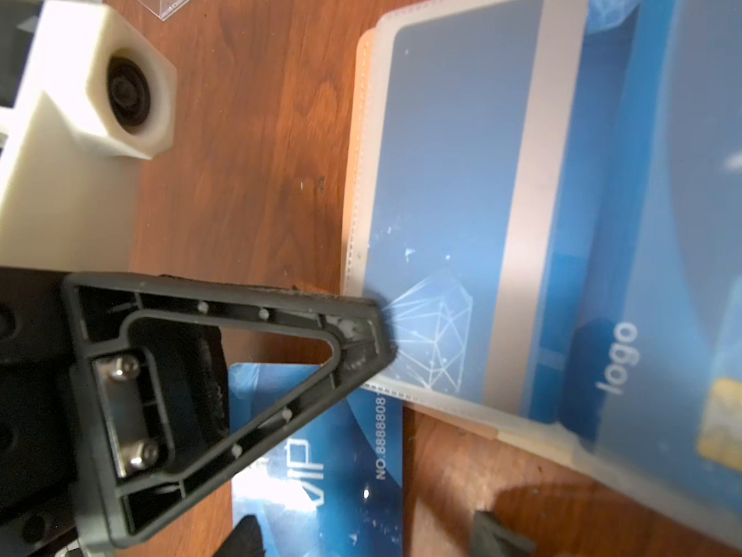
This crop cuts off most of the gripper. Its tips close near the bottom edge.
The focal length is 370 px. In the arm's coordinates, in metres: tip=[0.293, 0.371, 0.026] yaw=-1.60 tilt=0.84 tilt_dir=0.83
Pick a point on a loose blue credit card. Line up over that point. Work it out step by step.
Loose blue credit card: at (340, 515)
Going straight down, the gripper lands at: (403, 518)
Error right in the image ≈ -0.019 m
Error up in the image ≈ -0.003 m
Image right, in the arm's axes = (cos(yaw), sin(yaw)) = (cos(-1.60), sin(-1.60)) = (-0.029, -1.000)
Image up, in the arm's axes = (-sin(yaw), cos(yaw)) = (1.000, -0.029)
Move = error right × image right + error up × image up = -0.019 × (-0.029, -1.000) + (-0.003) × (1.000, -0.029) = (-0.002, 0.019) m
Goal = tip + move = (0.293, 0.371) + (-0.002, 0.019) = (0.291, 0.390) m
Length of the move = √((-0.002)² + 0.019²) = 0.019 m
Lined up already (within 0.02 m)? 0.019 < 0.02, so yes
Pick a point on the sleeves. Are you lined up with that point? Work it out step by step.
Sleeves: at (455, 187)
Going straight down, the gripper lands at: (403, 518)
Error right in the image ≈ 0.021 m
Error up in the image ≈ 0.081 m
Image right, in the arm's axes = (cos(yaw), sin(yaw)) = (cos(-1.60), sin(-1.60)) = (-0.029, -1.000)
Image up, in the arm's axes = (-sin(yaw), cos(yaw)) = (1.000, -0.029)
Move = error right × image right + error up × image up = 0.021 × (-0.029, -1.000) + 0.081 × (1.000, -0.029) = (0.080, -0.023) m
Goal = tip + move = (0.293, 0.371) + (0.080, -0.023) = (0.373, 0.348) m
Length of the move = √(0.080² + (-0.023)²) = 0.083 m
Lined up (within 0.02 m)? 0.083 ≥ 0.02, so no
